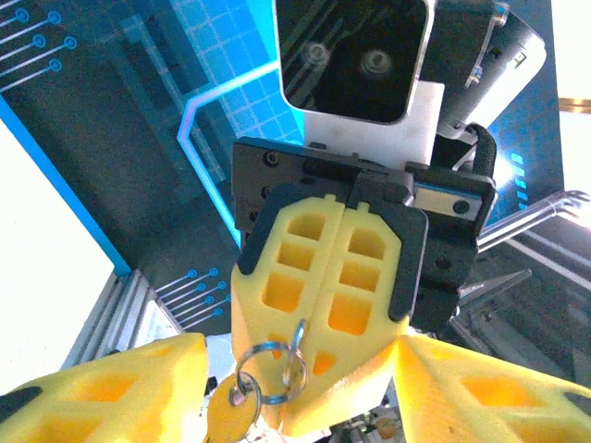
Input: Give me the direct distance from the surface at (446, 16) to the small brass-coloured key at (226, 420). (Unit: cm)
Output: I'd say 11 cm.
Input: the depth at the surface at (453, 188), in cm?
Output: The surface at (453, 188) sits about 14 cm away.
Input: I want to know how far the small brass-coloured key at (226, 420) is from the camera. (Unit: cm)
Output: It's about 8 cm away.
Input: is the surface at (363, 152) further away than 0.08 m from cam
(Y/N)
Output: Y
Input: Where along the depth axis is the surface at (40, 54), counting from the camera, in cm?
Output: That's 55 cm.
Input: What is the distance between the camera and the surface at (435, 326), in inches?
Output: 6 in, roughly.
